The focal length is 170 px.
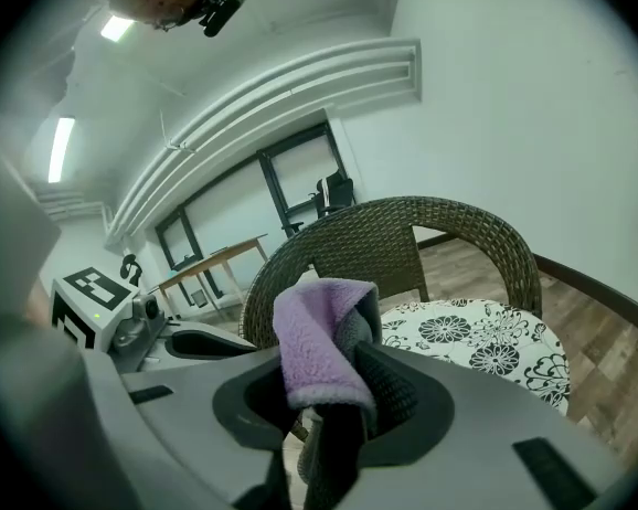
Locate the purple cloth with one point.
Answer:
[314, 337]

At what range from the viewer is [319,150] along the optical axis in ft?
6.142

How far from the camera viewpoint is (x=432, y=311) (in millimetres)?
329

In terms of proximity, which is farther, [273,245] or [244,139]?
[273,245]

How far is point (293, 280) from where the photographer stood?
369mm

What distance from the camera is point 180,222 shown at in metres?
2.476

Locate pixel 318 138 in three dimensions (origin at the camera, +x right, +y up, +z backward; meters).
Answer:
(-0.029, 1.433, -1.827)

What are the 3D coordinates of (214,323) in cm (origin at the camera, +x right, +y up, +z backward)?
(-133.1, -85.7, -186.0)

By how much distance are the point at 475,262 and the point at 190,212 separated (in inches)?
148.04

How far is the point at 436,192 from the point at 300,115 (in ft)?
5.609

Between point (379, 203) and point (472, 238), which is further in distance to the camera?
point (379, 203)

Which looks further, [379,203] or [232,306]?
[232,306]

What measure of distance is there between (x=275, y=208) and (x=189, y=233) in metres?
1.650

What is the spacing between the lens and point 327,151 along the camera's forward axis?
6.099 feet

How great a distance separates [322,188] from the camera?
5.827 feet

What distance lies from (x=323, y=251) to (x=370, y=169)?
1574 mm

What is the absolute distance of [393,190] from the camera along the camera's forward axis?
1.618 meters

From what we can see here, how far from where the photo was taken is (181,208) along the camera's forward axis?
94.15 inches
